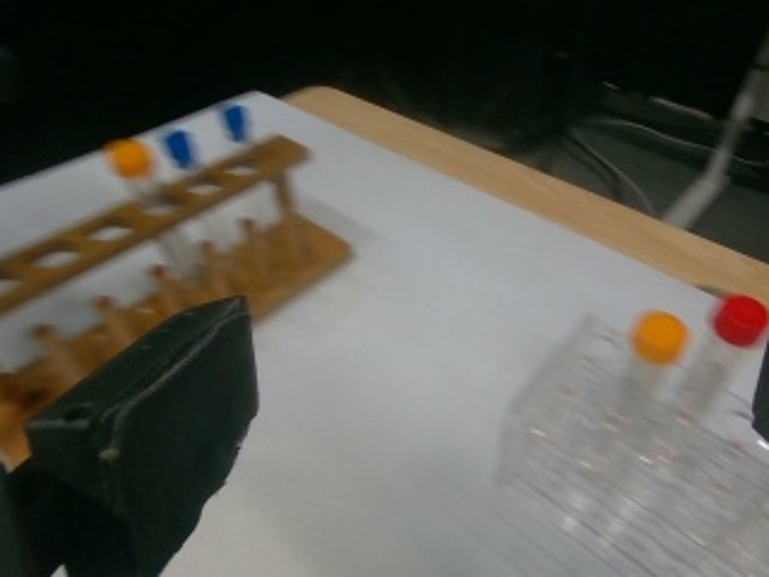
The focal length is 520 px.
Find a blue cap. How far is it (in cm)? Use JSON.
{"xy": [234, 114], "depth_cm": 32.5}
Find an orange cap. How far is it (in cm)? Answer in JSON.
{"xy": [659, 335], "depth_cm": 20.5}
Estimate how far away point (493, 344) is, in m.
0.355
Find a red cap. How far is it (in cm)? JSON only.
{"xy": [738, 318], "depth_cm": 20.5}
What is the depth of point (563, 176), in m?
1.686
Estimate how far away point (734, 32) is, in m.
1.802
